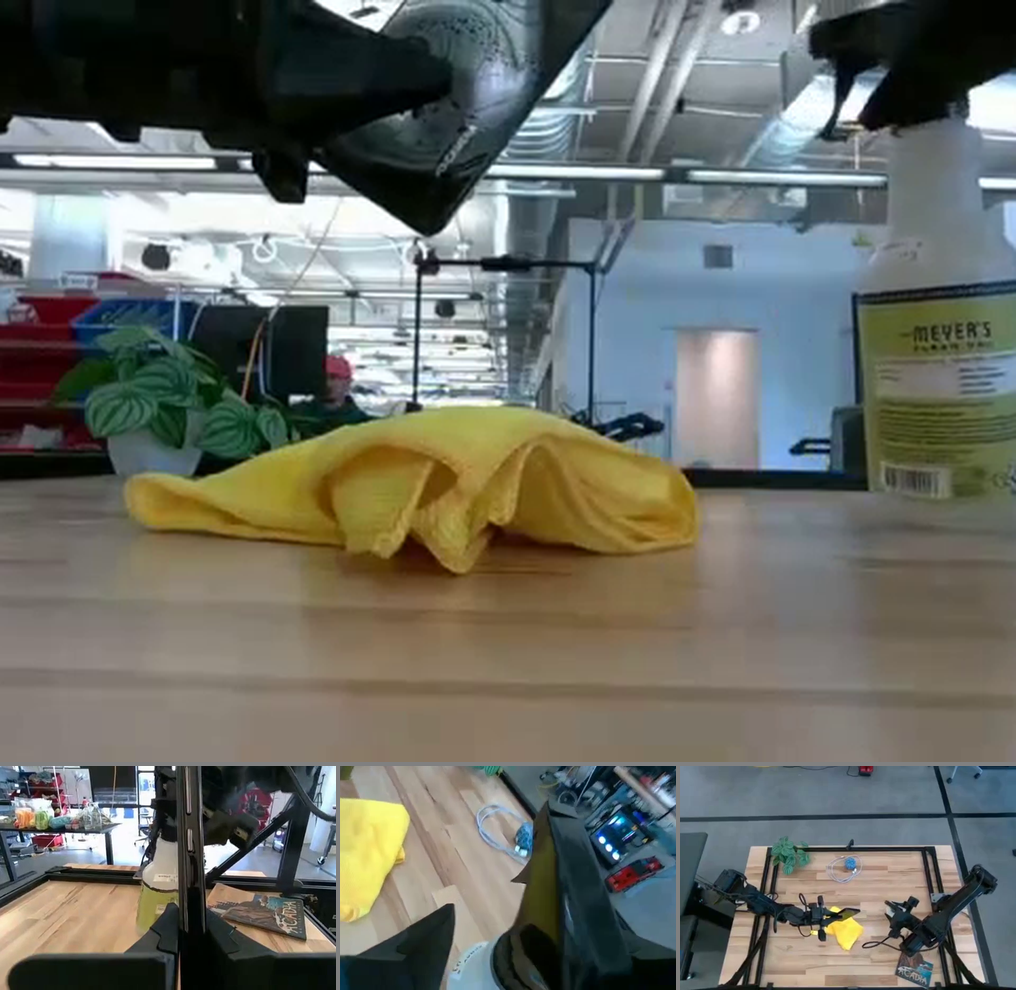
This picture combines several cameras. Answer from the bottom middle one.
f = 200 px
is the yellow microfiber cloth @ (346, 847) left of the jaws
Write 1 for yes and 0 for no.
1
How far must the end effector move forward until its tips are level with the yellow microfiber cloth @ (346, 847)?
17.7 cm
